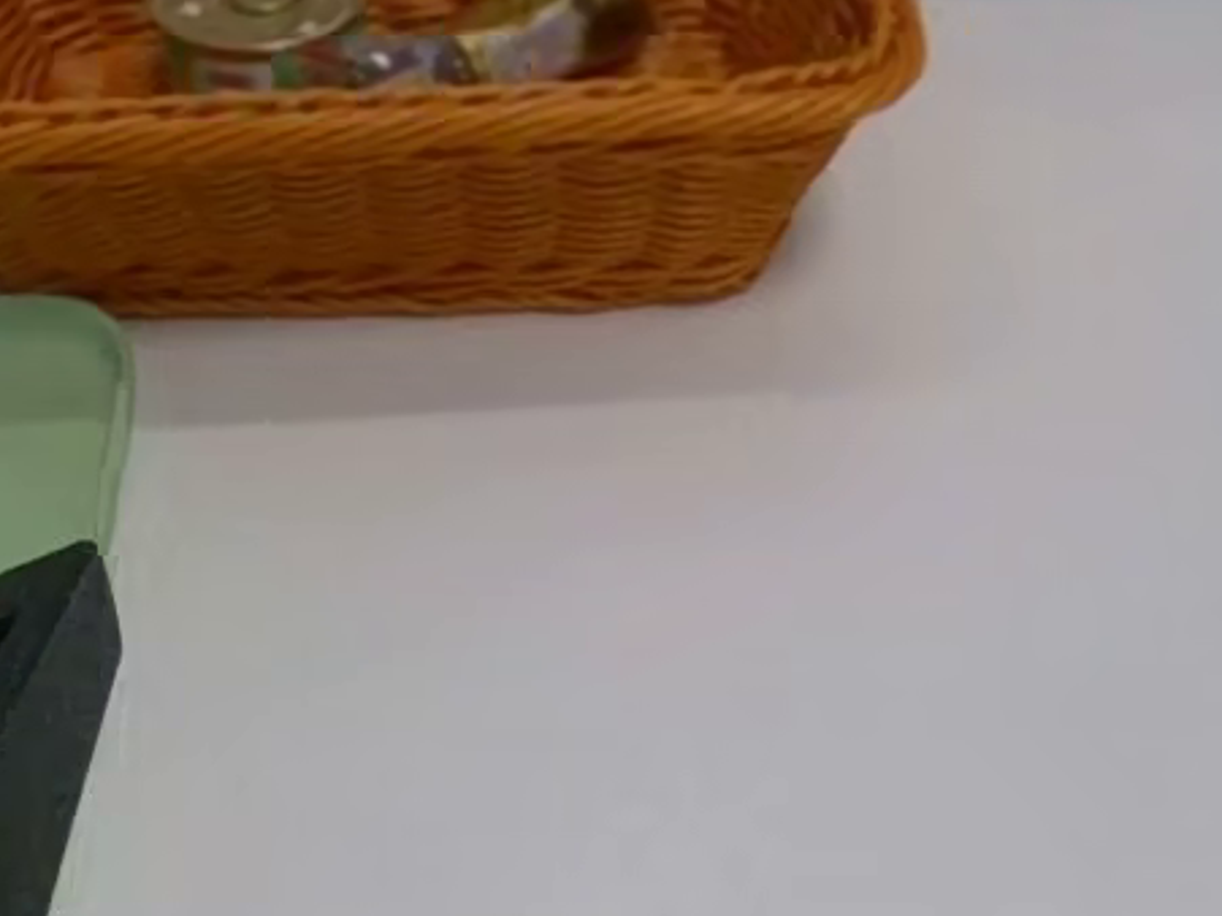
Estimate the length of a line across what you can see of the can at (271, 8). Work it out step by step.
True size ≈ 6.1 cm
Endpoints: (150, 13), (364, 5)
Size in pixels = √((364 − 150)² + (13 − 5)²) = 214 px
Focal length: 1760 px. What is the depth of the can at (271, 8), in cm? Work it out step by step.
Distance = focal length × true size ÷ size in pixels = 1760 × 6.1 ÷ 214 = 50.2 cm
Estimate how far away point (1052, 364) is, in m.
0.49
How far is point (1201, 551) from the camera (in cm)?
44.3
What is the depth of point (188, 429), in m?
0.47
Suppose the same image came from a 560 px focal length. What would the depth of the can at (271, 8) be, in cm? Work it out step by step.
Distance = focal length × true size ÷ size in pixels = 560 × 6.1 ÷ 214 = 16.0 cm
